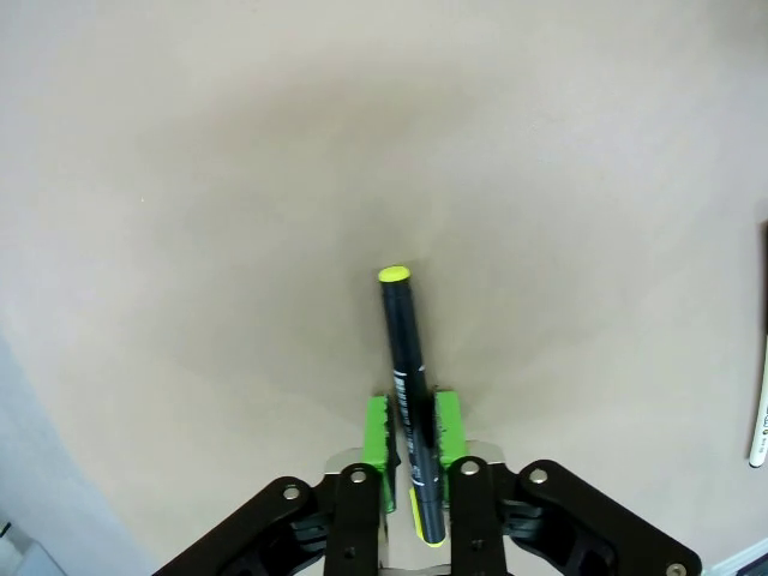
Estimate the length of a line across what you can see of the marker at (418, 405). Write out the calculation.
Physical size: about 1.2 cm
Edges: (400, 408), (432, 403)
Size in pixels = sqrt((432 - 400)^2 + (408 - 403)^2) = 32 px
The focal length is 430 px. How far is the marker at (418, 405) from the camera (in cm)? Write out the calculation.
Distance from the camera = focal length * physical size / size in pixels = 430 * 1.2 / 32 = 16.1 cm
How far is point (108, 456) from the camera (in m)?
0.19
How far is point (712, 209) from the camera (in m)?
0.12
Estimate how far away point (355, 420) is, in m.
0.17
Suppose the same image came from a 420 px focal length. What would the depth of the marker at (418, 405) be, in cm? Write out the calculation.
Distance from the camera = focal length * physical size / size in pixels = 420 * 1.2 / 32 = 15.8 cm
